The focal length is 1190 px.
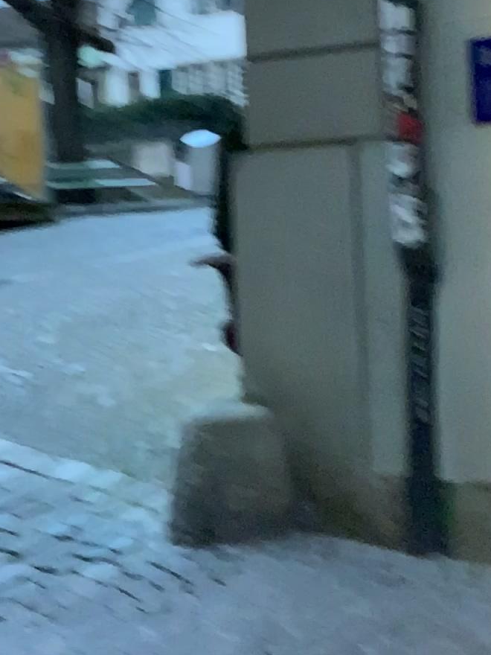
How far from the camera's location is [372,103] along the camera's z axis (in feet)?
13.1

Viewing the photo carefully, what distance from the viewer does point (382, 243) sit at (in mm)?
4011

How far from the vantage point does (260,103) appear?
4248 millimetres

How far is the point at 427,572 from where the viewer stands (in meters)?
3.81

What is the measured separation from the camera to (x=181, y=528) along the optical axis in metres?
4.14

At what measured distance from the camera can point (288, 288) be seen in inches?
167

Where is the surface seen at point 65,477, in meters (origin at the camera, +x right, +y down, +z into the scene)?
(-0.70, 0.58, 4.81)

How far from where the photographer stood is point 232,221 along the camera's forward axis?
439 centimetres

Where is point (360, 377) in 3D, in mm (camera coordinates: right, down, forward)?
(398, 171, 4130)

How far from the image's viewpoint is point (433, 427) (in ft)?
13.1

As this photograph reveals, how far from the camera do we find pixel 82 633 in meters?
3.40
